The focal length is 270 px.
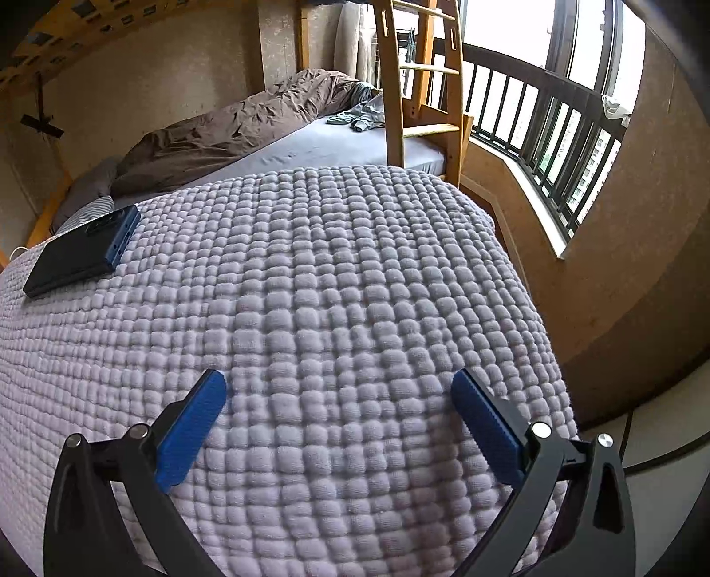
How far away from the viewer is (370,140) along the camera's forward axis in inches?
45.63

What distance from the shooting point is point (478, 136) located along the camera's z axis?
148.0 cm

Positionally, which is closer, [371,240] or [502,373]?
[502,373]

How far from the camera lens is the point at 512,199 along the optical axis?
1.287 metres

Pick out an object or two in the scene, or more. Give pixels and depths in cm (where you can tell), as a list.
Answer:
- duvet (231, 124): 122.1 cm
- dark railing (555, 120)
- striped pillow (89, 211)
- box (82, 253)
- ladder (426, 80): 99.9 cm
- garment (360, 118): 125.8 cm

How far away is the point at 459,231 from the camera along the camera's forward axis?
0.167 m

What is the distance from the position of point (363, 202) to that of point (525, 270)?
135.5cm

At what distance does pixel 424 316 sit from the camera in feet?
0.434

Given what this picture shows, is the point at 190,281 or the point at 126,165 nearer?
the point at 190,281

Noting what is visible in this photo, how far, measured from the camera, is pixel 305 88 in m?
1.403

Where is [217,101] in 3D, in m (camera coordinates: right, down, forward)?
(-0.990, -1.593, 1.607)

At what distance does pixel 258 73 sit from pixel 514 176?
1.984 metres

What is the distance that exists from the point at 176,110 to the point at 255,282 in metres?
2.284

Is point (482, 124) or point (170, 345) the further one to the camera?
point (482, 124)

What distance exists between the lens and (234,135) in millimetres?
1161

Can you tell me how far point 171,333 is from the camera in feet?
0.404

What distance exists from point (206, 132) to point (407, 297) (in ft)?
5.154

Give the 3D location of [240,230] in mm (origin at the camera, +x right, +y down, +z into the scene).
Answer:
(-66, -46, 167)
